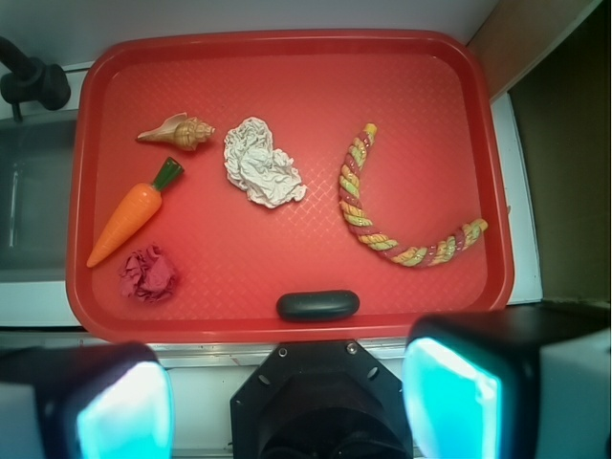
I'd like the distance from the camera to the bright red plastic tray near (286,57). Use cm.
I'd estimate 31.2 centimetres.

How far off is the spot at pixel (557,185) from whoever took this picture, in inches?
Close to 10.8 inches.

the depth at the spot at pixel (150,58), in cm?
About 30.7 centimetres from the camera.

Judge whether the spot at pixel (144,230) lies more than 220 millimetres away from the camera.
yes

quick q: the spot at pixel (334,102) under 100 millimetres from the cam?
no

